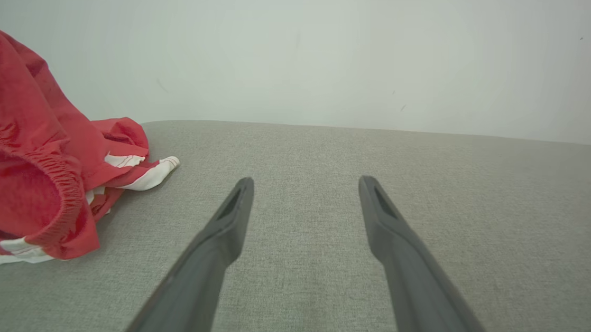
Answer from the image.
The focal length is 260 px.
Prompt: Depth estimate for the surface at [266, 148], please. (Unit: inches) Format: JSON
Response: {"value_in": 15.0}

Prompt: At which pixel can you see a gathered elastic waistband, and how far away, in inches? Format: JSON
Response: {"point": [65, 187], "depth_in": 7.3}

Prompt: The surface at [68, 129] — depth (inches)? Format: JSON
Response: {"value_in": 9.7}

